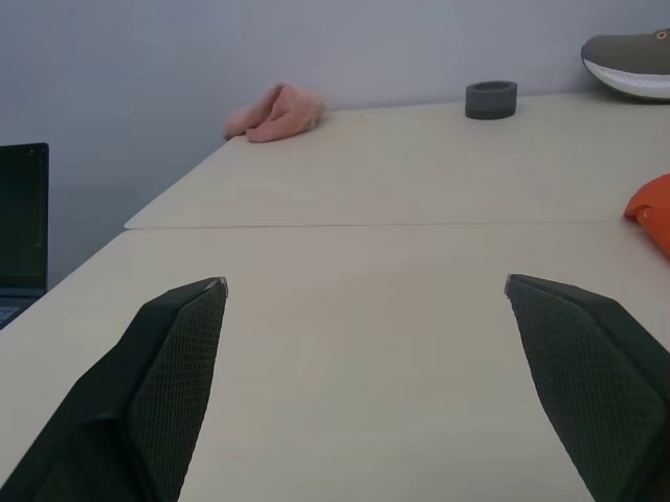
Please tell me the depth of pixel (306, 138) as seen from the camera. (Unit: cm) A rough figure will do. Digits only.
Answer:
57
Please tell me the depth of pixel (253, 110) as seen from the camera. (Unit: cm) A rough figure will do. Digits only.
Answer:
58
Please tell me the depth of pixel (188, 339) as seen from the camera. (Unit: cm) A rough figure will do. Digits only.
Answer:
8
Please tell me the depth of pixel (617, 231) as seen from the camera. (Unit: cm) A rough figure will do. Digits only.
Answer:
28
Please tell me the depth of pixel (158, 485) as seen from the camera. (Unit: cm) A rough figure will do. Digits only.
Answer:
6
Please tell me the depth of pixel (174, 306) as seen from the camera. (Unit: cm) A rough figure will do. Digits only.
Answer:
7
